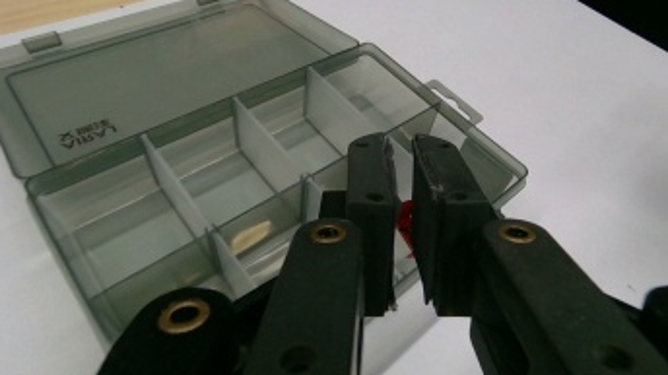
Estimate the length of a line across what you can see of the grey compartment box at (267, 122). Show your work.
Actual span ~ 19.8 cm
Edges: (32, 201), (409, 75)
Span in pixels = sqrt((409 - 32)**2 + (201 - 75)**2) = 397 px
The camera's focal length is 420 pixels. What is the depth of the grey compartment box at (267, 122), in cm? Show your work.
Depth = focal length * actual span / span in pixels = 420 * 19.8 / 397 = 20.9 cm
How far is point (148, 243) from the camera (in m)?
0.205
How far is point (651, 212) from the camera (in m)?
0.277
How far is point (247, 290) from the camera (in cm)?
17.1
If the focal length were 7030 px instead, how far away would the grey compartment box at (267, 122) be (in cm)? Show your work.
Depth = focal length * actual span / span in pixels = 7030 * 19.8 / 397 = 350.6 cm
